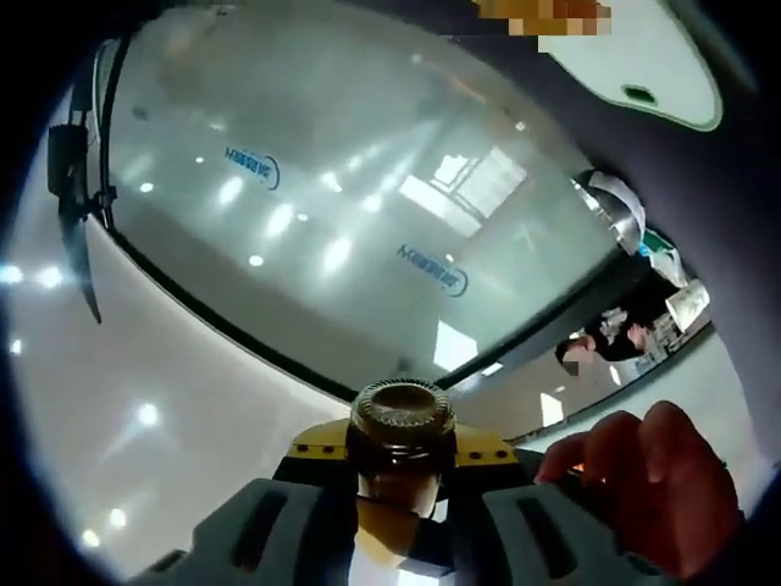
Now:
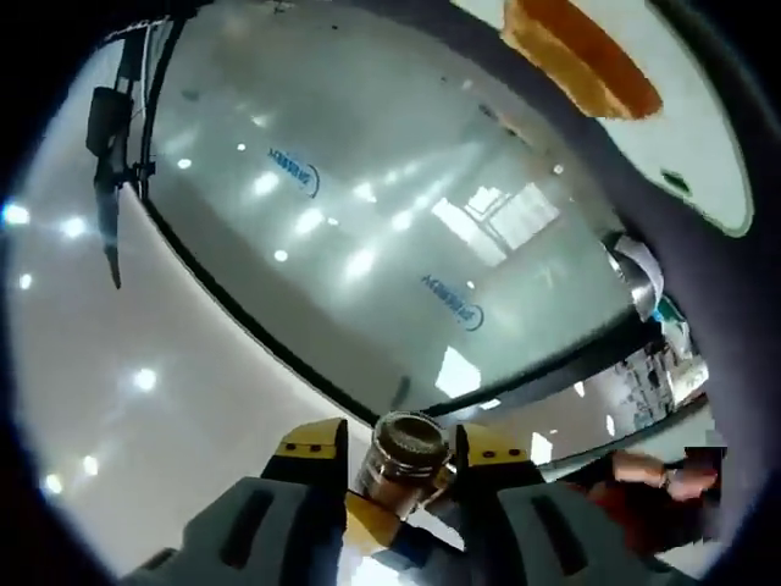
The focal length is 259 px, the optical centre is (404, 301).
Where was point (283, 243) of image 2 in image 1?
[256, 247]
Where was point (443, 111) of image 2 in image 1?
[397, 88]
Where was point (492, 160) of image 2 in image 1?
[453, 129]
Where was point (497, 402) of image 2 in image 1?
[498, 365]
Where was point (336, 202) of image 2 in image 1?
[302, 196]
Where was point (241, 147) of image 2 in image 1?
[199, 160]
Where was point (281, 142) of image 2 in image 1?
[239, 146]
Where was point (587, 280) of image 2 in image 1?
[566, 232]
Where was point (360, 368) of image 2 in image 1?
[355, 358]
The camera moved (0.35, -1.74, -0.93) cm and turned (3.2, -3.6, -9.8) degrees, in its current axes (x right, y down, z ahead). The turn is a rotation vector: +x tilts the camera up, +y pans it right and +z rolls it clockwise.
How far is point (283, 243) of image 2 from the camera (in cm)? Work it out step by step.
Same point in image 1: (256, 247)
Lens distortion: too large to triangulate
Depth by eye ~ 88.5 cm
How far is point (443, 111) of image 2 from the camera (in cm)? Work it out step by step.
Same point in image 1: (397, 88)
Lens distortion: too large to triangulate
Depth by eye ~ 48.6 cm
